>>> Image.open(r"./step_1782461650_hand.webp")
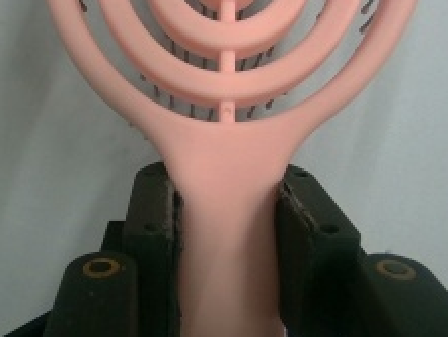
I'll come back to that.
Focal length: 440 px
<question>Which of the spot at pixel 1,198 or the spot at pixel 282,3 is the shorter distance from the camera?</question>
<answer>the spot at pixel 282,3</answer>
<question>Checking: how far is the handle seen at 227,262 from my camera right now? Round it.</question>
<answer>0.08 m</answer>
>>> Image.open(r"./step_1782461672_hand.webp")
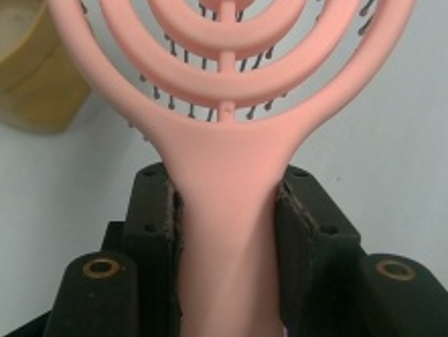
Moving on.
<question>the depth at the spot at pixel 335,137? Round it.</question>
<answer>0.23 m</answer>
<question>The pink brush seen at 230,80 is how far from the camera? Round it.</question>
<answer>0.08 m</answer>
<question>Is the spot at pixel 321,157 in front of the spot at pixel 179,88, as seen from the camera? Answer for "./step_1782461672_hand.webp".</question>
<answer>no</answer>
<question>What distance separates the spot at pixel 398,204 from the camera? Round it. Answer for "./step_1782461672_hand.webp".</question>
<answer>0.22 m</answer>
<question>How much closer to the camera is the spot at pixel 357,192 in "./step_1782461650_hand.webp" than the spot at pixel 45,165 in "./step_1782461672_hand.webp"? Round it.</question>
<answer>0.10 m</answer>
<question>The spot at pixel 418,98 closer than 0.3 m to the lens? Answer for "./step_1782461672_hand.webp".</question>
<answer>yes</answer>
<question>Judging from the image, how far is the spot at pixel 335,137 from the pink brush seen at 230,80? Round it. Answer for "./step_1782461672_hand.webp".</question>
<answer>0.16 m</answer>
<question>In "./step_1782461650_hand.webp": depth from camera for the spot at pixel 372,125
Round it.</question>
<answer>0.13 m</answer>
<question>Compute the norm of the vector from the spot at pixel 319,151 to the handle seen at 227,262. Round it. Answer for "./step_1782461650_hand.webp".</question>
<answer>0.06 m</answer>
